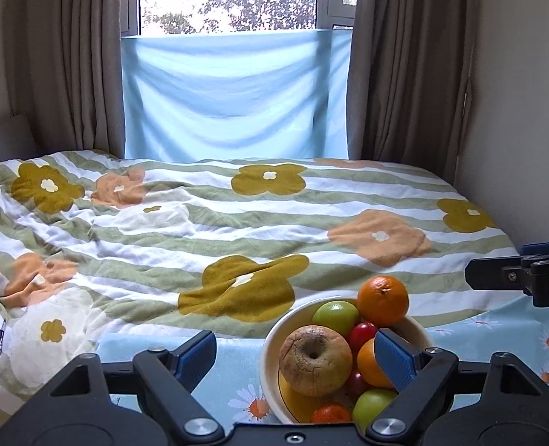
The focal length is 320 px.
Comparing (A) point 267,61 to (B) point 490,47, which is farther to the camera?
(A) point 267,61

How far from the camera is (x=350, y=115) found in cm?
141.2

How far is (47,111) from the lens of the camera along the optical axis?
3.960 feet

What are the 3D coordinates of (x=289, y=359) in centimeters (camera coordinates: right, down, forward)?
(1.3, 12.8, 28.0)

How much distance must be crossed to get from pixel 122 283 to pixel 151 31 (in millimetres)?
1261

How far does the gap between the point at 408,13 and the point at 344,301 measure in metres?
1.334

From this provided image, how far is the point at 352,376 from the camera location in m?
0.281

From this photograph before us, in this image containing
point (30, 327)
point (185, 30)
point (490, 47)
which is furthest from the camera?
point (185, 30)

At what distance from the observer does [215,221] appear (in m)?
0.942

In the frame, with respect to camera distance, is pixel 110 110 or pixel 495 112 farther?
pixel 110 110

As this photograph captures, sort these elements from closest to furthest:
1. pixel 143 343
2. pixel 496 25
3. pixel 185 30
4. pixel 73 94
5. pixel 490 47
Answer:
pixel 143 343, pixel 496 25, pixel 490 47, pixel 73 94, pixel 185 30

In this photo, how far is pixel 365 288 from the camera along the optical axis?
345mm

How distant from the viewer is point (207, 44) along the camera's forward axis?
1.316 meters

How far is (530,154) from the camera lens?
851 millimetres

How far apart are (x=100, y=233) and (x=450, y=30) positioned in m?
1.611

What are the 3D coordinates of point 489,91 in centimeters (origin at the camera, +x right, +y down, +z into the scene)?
(88.7, -59.3, 103.7)

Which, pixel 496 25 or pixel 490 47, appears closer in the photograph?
pixel 496 25

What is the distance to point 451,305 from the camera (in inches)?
24.52

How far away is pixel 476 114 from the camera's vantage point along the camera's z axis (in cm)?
115.8

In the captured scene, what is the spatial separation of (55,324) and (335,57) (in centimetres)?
151.0

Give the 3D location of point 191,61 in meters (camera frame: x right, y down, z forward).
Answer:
(-0.403, -0.784, 1.351)

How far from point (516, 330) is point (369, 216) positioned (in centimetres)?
62.5

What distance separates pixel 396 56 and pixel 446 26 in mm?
302
